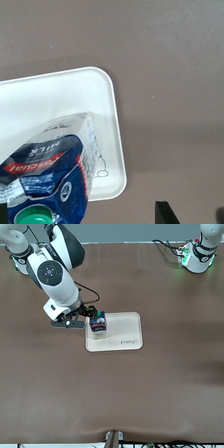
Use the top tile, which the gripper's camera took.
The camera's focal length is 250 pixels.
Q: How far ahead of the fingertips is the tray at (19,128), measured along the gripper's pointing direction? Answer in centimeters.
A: Around 24.0 centimeters forward.
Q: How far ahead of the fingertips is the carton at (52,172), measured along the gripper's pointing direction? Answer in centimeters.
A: Around 4.1 centimeters forward.
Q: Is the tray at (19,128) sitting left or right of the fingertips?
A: Left!
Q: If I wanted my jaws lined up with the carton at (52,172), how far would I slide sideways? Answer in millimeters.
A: 26 millimeters to the left, approximately.
